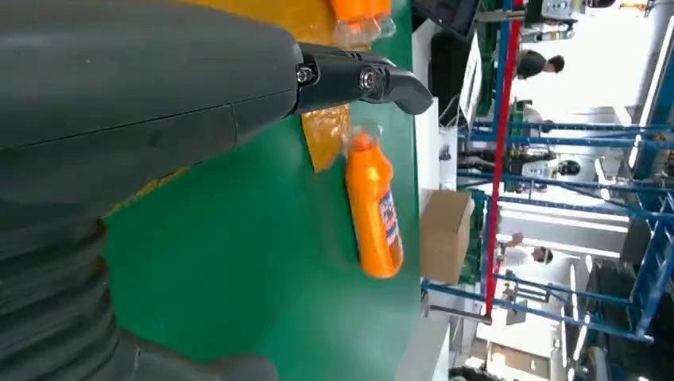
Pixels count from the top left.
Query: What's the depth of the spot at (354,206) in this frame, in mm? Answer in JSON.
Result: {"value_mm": 572}
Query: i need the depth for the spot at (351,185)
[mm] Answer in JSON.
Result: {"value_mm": 552}
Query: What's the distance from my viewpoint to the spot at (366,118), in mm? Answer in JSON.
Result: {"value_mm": 598}
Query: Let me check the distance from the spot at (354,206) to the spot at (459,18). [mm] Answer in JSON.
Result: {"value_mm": 541}
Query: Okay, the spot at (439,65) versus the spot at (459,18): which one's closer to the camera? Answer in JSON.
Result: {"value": "spot at (459,18)"}
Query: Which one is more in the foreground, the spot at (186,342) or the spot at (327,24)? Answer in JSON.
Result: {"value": "spot at (186,342)"}
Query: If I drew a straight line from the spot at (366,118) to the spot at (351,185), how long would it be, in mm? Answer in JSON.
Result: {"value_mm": 130}
